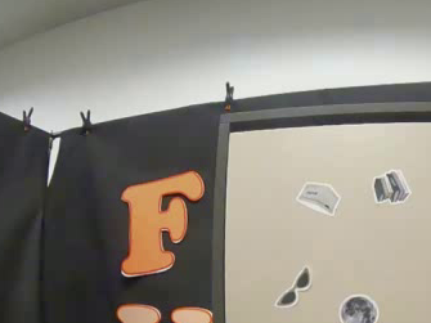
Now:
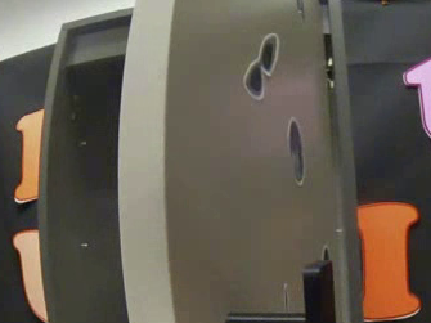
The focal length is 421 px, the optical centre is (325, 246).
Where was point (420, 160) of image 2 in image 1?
out of view
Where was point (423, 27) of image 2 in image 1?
out of view
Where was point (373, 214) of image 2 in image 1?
out of view
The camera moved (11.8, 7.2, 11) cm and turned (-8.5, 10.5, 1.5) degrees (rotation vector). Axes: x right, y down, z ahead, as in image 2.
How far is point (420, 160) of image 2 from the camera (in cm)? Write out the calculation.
Match in image 1: out of view, so can't triangulate
Depth by eye ≈ 89.3 cm
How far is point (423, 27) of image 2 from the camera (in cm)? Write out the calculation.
Match in image 1: out of view, so can't triangulate
Depth by eye ≈ 88.2 cm
